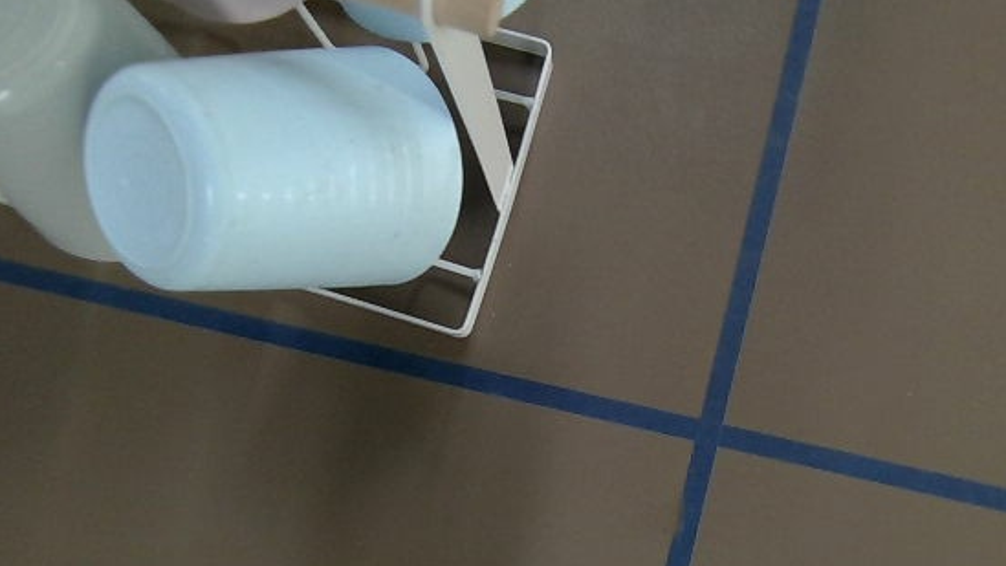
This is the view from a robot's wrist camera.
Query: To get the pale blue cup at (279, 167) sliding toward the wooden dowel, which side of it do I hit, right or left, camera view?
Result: left
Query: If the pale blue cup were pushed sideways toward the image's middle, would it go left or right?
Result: right
